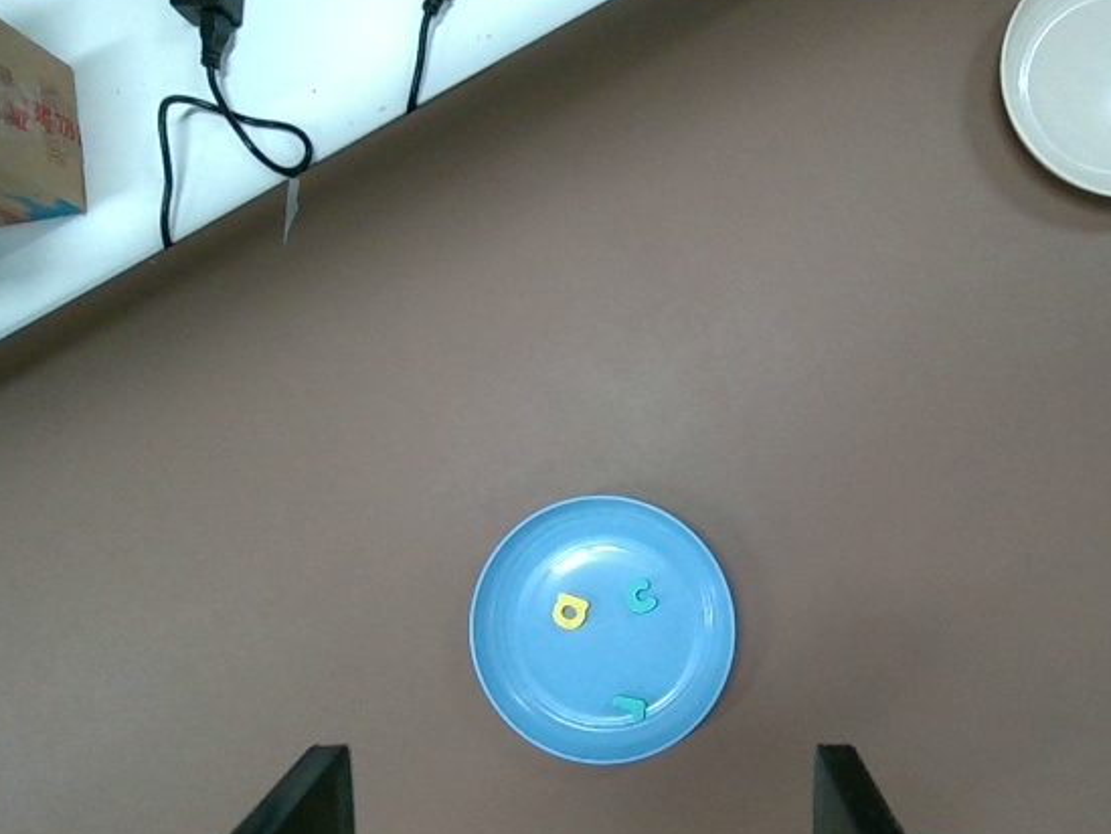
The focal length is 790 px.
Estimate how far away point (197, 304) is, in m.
0.64
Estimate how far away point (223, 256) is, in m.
0.64
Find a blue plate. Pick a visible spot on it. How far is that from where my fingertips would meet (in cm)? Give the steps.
Where the fingertips would meet: pixel (586, 761), depth ≈ 16.4 cm
Blue plate: pixel (604, 626), depth ≈ 59.7 cm
Ahead = object depth - fingertip depth = 59.7 - 16.4 = 43.3 cm
Right of the fingertips ≈ -1.4 cm
Down from the fingertips ≈ 6.1 cm
Distance = √(ahead² + right² + down²) = √(43.3² + (-1.4)² + 6.1²) = 43.7 cm
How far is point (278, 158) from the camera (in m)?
0.64
